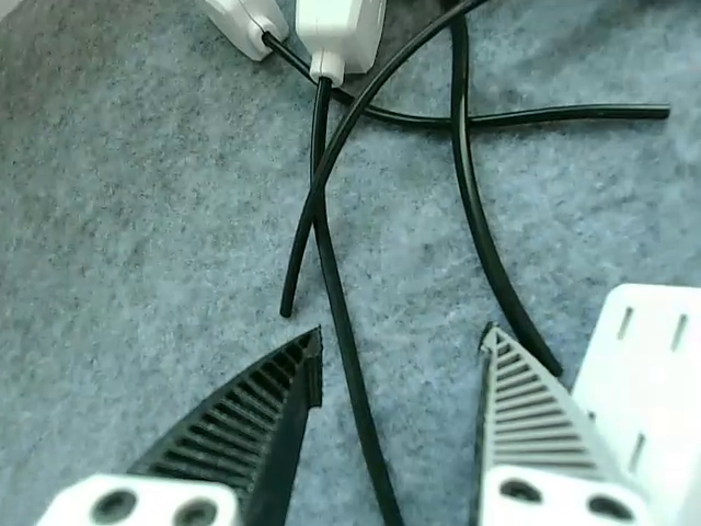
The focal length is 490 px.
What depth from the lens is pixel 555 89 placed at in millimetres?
147

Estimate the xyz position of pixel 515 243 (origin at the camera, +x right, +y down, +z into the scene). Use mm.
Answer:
(46, -6, 138)

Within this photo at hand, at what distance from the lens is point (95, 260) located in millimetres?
219

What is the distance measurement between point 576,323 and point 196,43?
210 mm

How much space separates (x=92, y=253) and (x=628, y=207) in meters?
0.209

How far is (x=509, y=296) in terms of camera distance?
0.427 ft

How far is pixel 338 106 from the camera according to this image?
0.604 feet

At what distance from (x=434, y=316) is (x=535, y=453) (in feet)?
0.198

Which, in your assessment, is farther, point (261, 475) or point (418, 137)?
point (418, 137)

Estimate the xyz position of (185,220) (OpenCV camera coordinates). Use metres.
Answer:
(-0.068, -0.019, 0.202)

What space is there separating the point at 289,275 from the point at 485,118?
0.257 ft

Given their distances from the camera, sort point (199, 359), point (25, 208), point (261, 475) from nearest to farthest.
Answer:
point (261, 475) → point (199, 359) → point (25, 208)

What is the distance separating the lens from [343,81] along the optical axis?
185mm

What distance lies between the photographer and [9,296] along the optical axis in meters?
0.239

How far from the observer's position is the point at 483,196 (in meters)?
0.147

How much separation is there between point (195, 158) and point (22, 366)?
12.0cm

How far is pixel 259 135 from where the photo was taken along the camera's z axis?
19.8 cm

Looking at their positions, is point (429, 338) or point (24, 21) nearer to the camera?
point (429, 338)

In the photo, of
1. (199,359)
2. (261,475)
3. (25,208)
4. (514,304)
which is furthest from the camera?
(25,208)

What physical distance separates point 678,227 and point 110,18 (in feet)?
0.982

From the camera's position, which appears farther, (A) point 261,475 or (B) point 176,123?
(B) point 176,123

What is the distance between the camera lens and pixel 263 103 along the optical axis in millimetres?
203

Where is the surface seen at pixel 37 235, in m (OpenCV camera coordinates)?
(-0.155, -0.015, 0.245)
